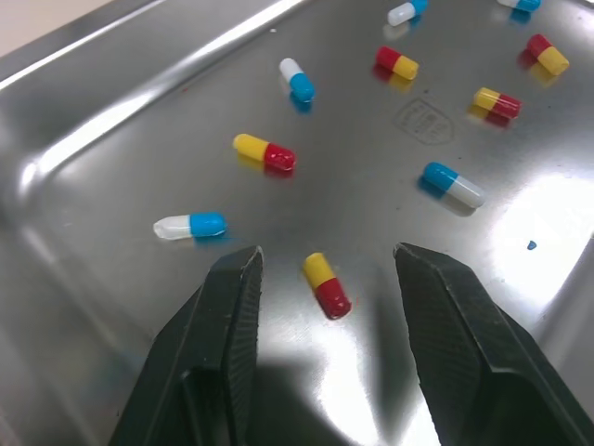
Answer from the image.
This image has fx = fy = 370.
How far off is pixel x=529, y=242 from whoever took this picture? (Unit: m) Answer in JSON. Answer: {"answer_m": 0.117}
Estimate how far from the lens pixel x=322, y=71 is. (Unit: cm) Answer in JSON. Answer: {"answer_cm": 15.1}
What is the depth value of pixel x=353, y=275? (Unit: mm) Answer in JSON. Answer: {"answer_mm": 111}
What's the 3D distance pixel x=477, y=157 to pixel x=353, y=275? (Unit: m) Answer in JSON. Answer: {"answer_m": 0.067}
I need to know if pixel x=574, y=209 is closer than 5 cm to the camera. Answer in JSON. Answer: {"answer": false}
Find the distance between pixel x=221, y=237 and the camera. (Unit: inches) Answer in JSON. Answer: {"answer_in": 4.5}
